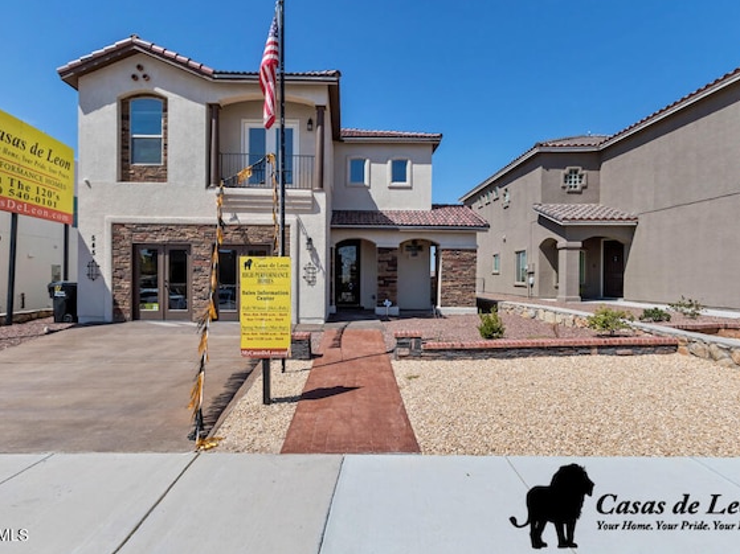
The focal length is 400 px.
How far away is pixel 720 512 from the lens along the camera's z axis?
328 centimetres

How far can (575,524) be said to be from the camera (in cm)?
312

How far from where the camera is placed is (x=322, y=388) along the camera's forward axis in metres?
6.38

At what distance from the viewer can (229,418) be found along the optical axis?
513cm

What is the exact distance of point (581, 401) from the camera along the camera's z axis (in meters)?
5.65

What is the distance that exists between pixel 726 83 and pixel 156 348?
18.7 meters

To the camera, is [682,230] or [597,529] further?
[682,230]

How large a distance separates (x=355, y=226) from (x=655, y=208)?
40.0 ft

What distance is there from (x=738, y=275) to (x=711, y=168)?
3829mm

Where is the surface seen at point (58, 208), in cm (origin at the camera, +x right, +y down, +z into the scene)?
(-1019, -225, 1282)

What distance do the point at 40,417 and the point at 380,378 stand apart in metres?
4.79

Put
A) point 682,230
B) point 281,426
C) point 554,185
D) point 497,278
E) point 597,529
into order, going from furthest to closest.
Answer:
point 497,278
point 554,185
point 682,230
point 281,426
point 597,529

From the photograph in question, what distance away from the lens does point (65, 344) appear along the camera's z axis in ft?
30.3

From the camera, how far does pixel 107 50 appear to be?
467 inches

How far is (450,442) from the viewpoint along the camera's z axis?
4465mm

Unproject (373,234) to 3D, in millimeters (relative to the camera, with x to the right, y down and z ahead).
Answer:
(134, -1537, 14627)

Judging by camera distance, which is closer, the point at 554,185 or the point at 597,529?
the point at 597,529

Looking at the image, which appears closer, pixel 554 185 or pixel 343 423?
pixel 343 423

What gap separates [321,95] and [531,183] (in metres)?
12.6

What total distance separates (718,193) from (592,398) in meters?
12.7

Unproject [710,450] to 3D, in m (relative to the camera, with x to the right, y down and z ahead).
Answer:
(3.57, 1.82, 4.32)

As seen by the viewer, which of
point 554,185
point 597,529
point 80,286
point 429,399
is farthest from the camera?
point 554,185

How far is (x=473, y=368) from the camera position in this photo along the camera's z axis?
728 centimetres
